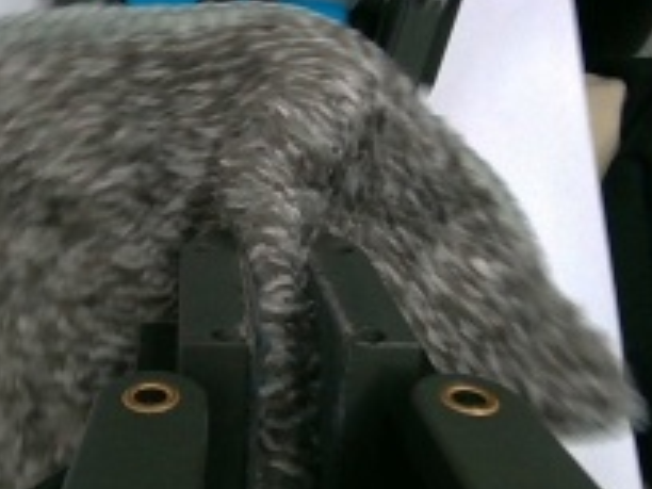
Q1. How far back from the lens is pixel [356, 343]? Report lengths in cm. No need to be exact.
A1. 7

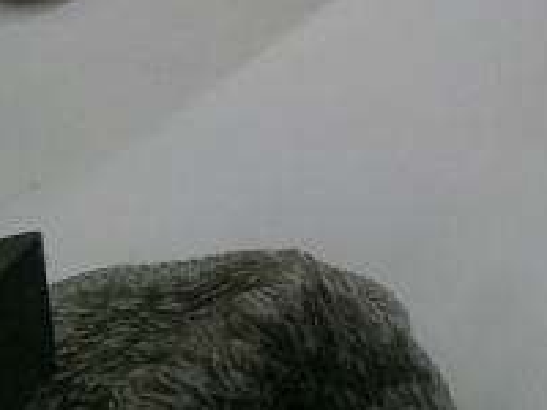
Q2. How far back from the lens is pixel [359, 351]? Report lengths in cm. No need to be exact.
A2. 12

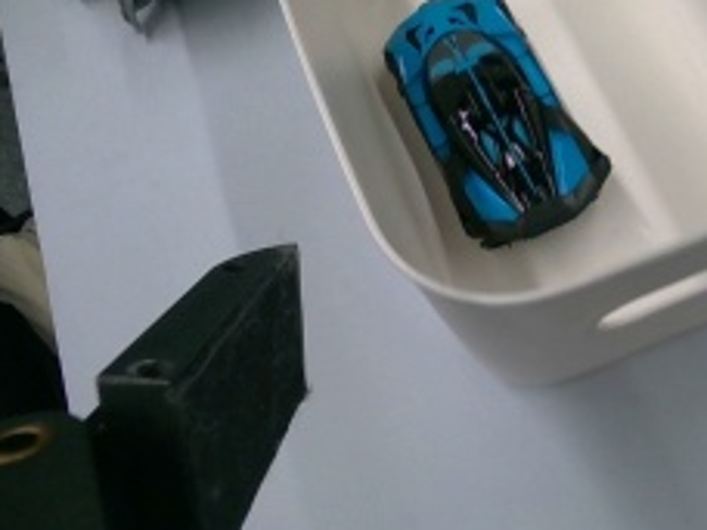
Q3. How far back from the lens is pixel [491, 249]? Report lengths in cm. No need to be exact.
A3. 31

